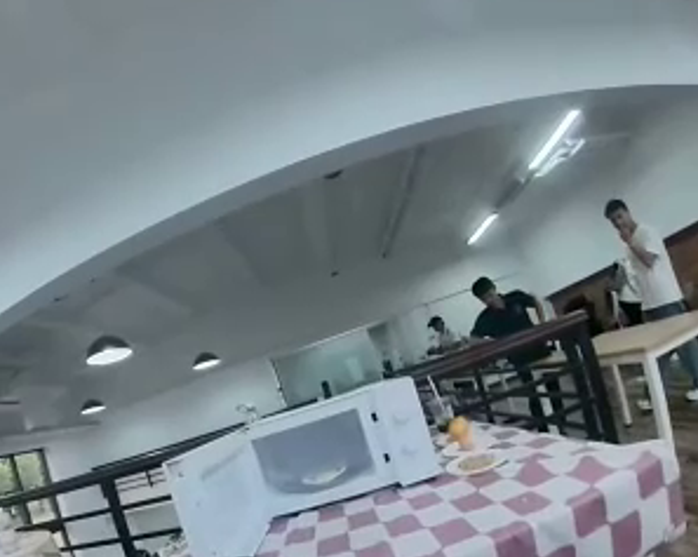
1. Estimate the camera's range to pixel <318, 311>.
485.8 cm
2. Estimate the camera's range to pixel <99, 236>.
169.7 cm
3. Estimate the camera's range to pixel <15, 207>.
165.6 cm
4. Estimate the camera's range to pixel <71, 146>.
172.7 cm
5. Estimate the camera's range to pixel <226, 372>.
460.1 cm
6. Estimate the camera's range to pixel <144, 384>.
444.4 cm
